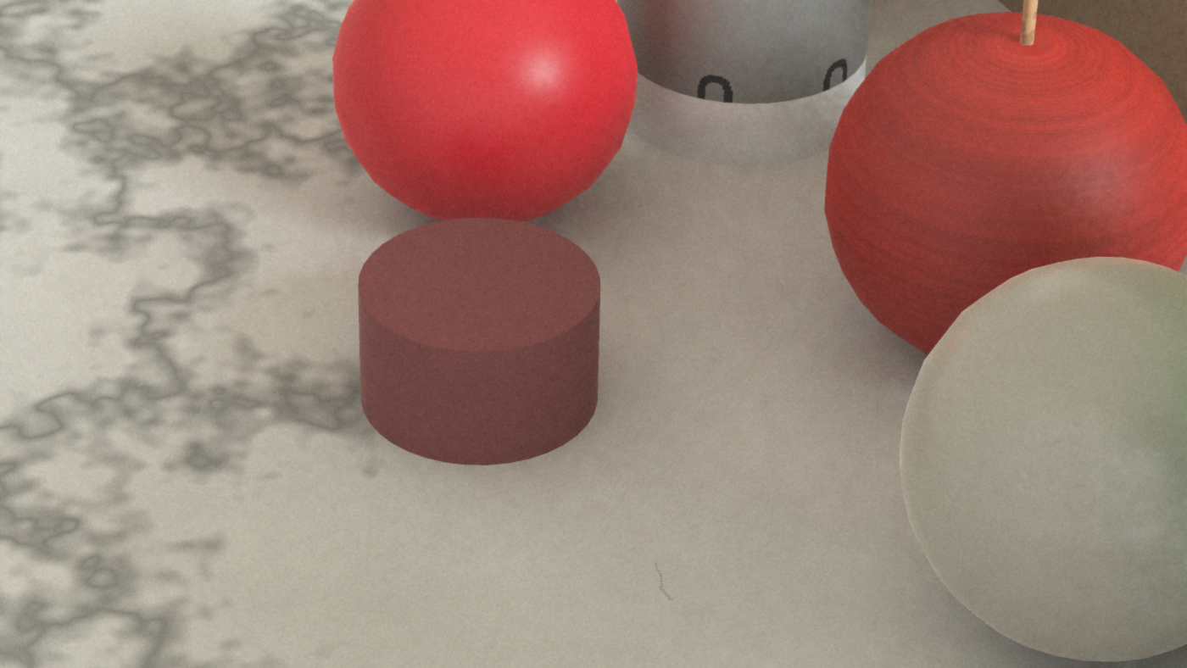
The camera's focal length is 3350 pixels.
Please check if the cylinder's width goes beyond 9cm.
Answer:
No.
